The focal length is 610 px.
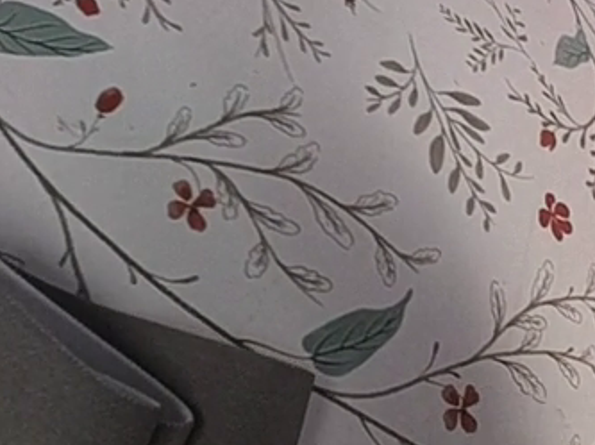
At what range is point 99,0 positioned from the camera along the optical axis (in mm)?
150

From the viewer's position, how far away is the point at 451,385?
0.503ft

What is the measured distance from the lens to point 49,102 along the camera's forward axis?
0.13m

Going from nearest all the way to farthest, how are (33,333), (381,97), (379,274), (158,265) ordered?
(33,333)
(158,265)
(379,274)
(381,97)

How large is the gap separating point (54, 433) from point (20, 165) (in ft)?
0.21

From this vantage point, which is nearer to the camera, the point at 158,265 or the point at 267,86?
the point at 158,265

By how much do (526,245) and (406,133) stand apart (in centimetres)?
5.2

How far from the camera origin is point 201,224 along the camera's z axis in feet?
0.46

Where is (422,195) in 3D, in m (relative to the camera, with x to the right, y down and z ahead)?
(0.036, -0.008, 0.171)

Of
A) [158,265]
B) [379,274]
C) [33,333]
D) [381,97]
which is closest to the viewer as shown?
[33,333]

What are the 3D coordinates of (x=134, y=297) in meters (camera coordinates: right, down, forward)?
(-0.035, 0.016, 0.128)

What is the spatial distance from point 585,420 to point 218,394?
122 mm

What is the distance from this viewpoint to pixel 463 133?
18.8 cm

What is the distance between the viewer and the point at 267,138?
156 mm

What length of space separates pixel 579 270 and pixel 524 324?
36mm

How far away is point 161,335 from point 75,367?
0.03m

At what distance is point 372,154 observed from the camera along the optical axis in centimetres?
16.9

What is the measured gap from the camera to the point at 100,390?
0.09 metres

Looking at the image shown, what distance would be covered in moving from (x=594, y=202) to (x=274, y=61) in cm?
12.9

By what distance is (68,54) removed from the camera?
141 millimetres

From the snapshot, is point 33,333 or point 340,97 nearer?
point 33,333

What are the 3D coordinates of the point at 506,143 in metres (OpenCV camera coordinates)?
(0.070, -0.027, 0.196)

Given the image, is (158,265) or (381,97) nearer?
(158,265)
